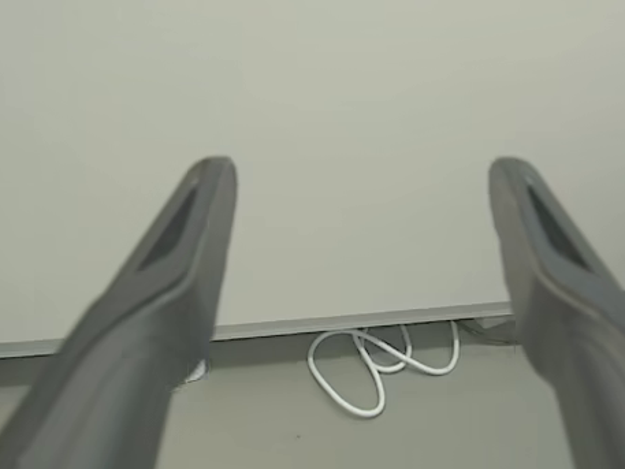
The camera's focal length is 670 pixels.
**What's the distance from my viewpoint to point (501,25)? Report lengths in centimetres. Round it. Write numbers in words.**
sixty-nine centimetres

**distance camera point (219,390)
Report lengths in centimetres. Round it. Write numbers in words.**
eighty-nine centimetres

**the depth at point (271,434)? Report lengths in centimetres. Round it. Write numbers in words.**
eighty-two centimetres

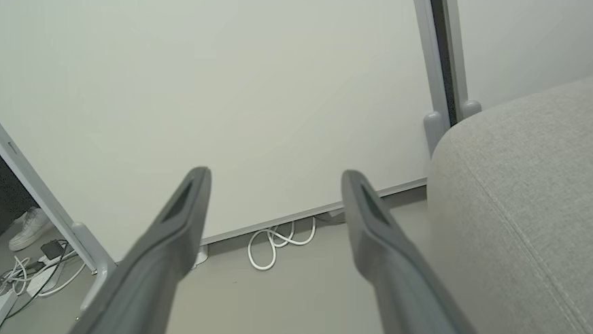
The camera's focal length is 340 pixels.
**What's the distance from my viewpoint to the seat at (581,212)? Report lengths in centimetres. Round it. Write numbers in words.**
twenty-seven centimetres

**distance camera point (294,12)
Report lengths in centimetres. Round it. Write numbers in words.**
sixty-four centimetres

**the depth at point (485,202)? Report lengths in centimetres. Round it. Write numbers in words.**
thirty-five centimetres

